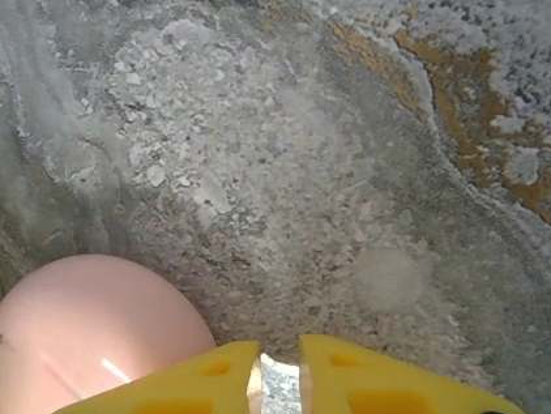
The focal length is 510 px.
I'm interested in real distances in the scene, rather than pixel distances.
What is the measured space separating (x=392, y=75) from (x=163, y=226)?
53mm

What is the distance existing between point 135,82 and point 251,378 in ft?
0.188

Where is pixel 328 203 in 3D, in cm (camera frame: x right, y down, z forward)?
(0.9, -0.1, 8.9)

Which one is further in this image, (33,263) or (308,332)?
(33,263)

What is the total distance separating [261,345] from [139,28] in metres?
0.065

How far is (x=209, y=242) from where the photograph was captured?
100 mm

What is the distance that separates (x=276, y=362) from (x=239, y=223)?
2.8cm

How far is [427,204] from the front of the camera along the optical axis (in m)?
0.083

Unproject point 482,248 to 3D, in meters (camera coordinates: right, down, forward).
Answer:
(0.033, 0.007, 0.082)

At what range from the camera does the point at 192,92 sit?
0.303 feet

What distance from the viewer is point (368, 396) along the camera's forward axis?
2.86 inches

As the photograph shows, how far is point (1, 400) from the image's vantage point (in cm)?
9.9

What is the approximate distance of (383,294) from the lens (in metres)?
0.090

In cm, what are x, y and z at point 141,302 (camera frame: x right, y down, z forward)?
(-2.4, 1.7, 9.3)

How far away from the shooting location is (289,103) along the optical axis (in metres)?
0.087

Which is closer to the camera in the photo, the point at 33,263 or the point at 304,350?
the point at 304,350

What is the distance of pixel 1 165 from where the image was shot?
0.372 feet

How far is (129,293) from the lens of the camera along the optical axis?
0.093 metres

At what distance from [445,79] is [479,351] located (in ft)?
0.150

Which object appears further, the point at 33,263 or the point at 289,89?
the point at 33,263
